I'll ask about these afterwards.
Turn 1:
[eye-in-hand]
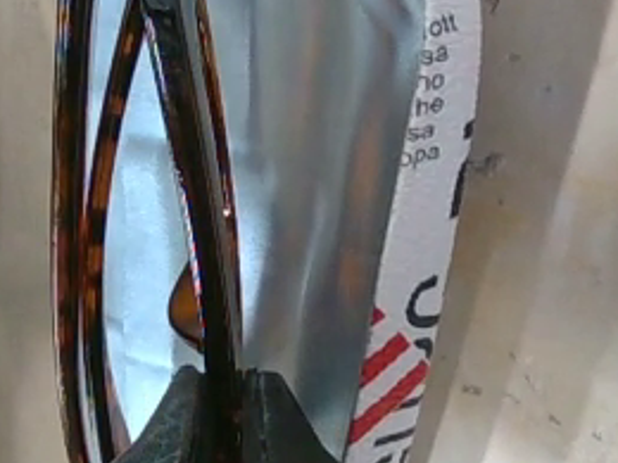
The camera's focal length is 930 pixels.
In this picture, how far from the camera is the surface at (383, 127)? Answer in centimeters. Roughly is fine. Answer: Maybe 13cm.
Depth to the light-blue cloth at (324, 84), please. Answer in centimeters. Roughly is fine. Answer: It's about 13cm away.
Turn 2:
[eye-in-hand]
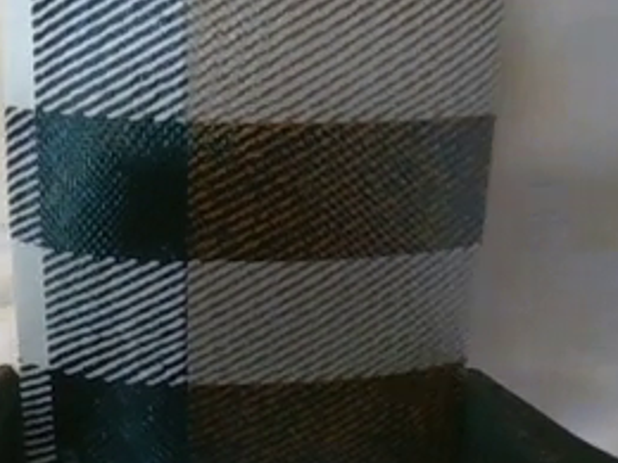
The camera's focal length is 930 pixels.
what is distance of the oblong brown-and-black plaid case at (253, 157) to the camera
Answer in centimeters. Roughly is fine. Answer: Around 11cm.
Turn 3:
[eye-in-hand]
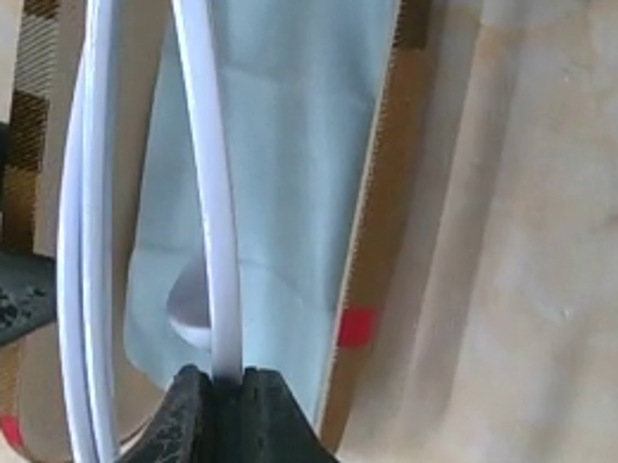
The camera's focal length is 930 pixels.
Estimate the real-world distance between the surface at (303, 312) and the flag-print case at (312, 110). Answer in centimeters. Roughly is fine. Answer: I'd say 5cm.
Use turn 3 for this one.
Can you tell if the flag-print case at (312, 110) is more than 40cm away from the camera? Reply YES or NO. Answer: NO
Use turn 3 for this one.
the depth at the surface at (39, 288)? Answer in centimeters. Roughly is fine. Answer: The camera is 19cm from the surface at (39, 288).
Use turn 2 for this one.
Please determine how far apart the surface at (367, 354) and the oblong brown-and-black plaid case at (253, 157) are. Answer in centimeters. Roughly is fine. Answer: Just about 3cm.
